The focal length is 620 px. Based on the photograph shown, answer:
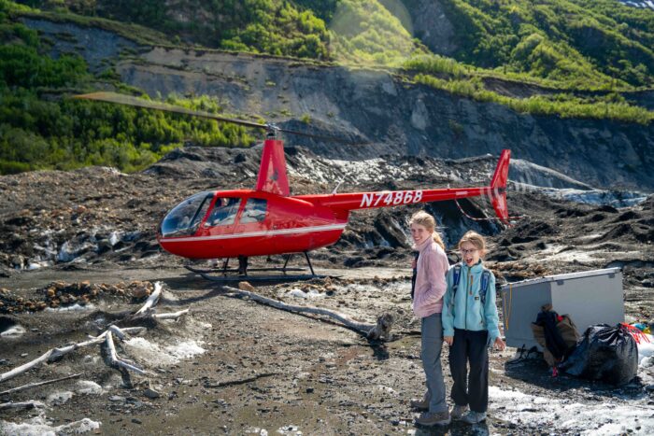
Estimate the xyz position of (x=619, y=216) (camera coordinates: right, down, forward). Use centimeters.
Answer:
(960, -6, 2034)

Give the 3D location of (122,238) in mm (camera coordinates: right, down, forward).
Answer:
(-5968, 601, 18156)

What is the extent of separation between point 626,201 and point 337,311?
31.3 m

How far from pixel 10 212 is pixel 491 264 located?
48.1 feet

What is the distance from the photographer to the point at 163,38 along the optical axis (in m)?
65.9

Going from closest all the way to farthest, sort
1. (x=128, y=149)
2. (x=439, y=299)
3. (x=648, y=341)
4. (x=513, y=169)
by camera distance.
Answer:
(x=439, y=299) < (x=648, y=341) < (x=128, y=149) < (x=513, y=169)

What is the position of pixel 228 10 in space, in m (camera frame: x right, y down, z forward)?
(-12.53, -26.36, 78.94)

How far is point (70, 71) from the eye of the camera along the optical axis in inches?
1789

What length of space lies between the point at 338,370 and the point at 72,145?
30.3 metres

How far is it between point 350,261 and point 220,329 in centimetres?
949

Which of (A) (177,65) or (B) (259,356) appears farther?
(A) (177,65)

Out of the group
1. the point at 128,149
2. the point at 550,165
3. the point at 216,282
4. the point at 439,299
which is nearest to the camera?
the point at 439,299

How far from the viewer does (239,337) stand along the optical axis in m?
7.91

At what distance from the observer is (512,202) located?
29.5 meters

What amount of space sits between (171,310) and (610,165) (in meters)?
51.6

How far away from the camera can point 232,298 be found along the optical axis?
10.2 m

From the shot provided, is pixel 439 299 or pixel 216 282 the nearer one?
pixel 439 299

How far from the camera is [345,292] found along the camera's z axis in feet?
39.1

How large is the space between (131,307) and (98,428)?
3.31 meters

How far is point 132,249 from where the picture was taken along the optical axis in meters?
17.4

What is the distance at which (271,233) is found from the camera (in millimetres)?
13141

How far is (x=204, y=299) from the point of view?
32.8ft

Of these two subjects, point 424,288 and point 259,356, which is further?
point 259,356
